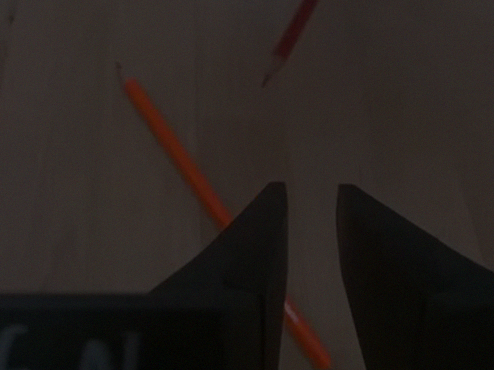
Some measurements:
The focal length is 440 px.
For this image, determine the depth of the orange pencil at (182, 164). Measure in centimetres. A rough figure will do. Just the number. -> 21
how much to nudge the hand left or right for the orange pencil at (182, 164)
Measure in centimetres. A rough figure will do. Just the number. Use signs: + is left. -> 5
